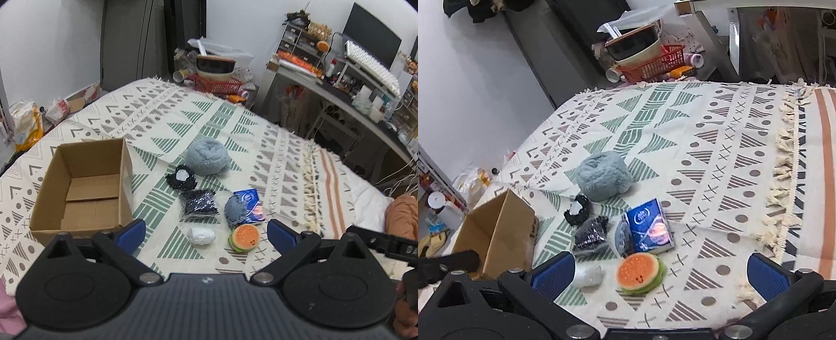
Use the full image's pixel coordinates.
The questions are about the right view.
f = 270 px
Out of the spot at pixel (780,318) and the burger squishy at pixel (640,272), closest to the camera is the spot at pixel (780,318).
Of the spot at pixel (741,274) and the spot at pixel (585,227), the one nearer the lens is the spot at pixel (741,274).
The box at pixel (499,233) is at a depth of 16 inches.
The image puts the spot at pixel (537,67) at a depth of 68 inches.
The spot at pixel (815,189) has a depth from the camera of 12 inches.
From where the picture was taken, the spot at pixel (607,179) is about 17 inches away.
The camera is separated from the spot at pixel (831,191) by 12 inches.
